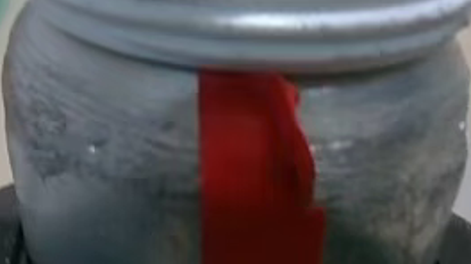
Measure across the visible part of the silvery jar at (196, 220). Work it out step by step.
Real size ≈ 3.9 cm
Edges: (24, 220), (446, 220)
Apparent size = 446 − 24 = 422 px
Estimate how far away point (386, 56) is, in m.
0.056
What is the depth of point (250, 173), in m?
0.055
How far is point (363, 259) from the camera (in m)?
0.060
